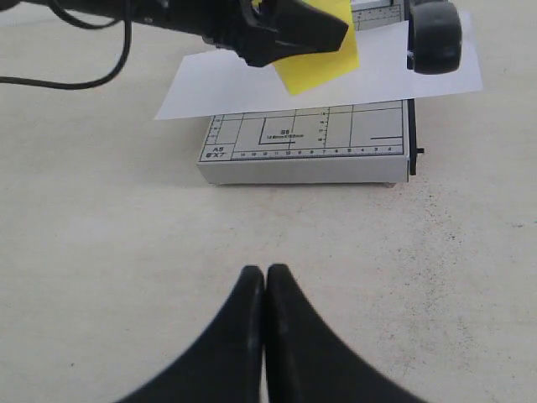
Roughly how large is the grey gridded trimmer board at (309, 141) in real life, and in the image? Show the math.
Actual size ≈ 17.7 cm
Opposite edges: (204, 143), (409, 141)
Apparent size = √((409 − 204)² + (143 − 141)²) = 205 px
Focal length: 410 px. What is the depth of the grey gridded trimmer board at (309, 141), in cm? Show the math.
Depth = focal length × actual size ÷ apparent size = 410 × 17.7 ÷ 205 = 35.4 cm
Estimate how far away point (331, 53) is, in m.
0.340
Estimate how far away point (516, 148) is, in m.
0.333
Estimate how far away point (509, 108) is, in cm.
35.8
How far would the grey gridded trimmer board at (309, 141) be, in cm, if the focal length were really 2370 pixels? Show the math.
Depth = focal length × actual size ÷ apparent size = 2370 × 17.7 ÷ 205 = 204.6 cm
